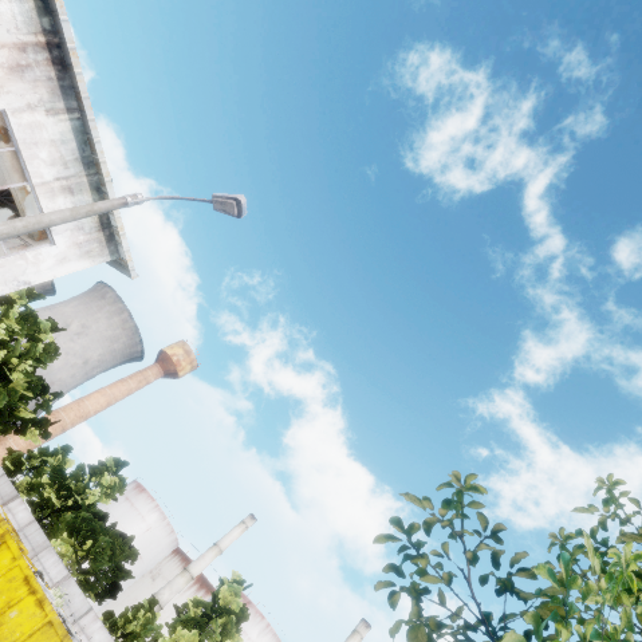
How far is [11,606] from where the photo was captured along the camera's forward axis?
58.0ft

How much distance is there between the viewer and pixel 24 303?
27.3 meters

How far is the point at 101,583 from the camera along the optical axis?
94.7ft

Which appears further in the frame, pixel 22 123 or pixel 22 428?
pixel 22 428

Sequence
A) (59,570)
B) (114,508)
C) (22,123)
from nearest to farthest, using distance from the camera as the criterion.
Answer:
(22,123) < (59,570) < (114,508)

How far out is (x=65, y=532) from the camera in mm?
31358

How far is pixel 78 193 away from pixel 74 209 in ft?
16.0

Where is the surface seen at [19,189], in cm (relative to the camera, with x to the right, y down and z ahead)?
(-1025, -437, 1489)

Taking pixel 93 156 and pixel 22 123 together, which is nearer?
pixel 22 123

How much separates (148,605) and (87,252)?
33.4 m

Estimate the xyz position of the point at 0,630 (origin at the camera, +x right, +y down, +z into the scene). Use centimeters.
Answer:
(-1346, 1306, 1689)

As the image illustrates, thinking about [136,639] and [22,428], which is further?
[22,428]

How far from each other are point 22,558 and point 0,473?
54.3ft

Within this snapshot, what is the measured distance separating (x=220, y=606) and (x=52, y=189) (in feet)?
89.8

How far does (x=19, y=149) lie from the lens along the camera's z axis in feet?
40.1

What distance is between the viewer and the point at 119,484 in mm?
36020

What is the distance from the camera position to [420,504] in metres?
2.84

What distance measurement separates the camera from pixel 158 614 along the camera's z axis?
34445 mm

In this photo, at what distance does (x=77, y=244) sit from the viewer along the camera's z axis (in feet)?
46.2

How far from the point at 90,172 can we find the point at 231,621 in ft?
85.1

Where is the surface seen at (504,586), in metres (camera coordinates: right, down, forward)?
(1.16, 1.69, 2.60)

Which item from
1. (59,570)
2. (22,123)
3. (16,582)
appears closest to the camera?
(22,123)

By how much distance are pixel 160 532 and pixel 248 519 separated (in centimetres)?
1428
